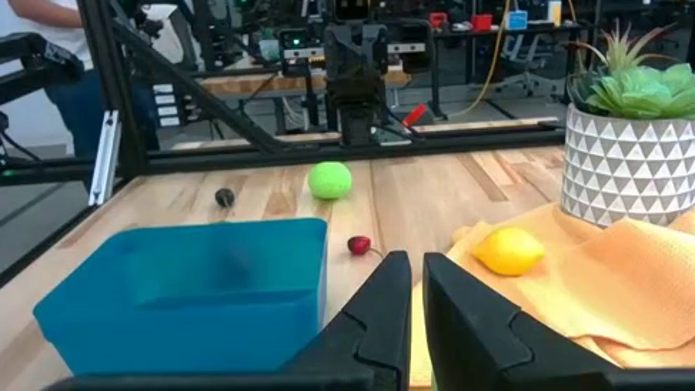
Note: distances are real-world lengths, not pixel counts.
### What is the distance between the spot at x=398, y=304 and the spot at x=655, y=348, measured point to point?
Approx. 0.314m.

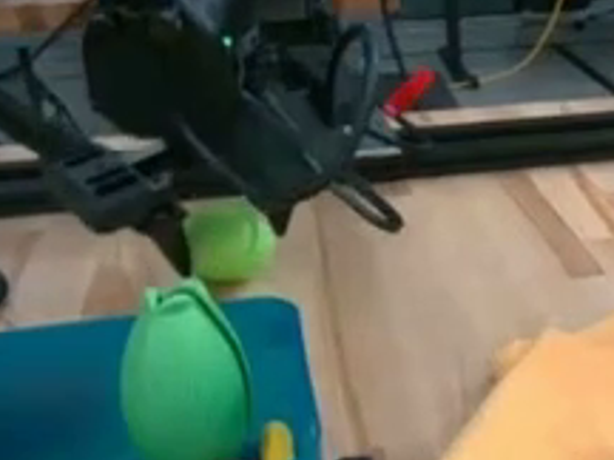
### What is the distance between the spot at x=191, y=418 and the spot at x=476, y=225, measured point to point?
Approx. 0.329m.

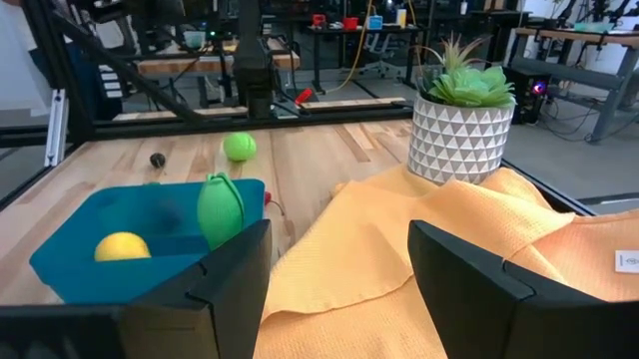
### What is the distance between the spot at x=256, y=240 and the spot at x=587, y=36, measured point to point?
Approx. 3.828m.

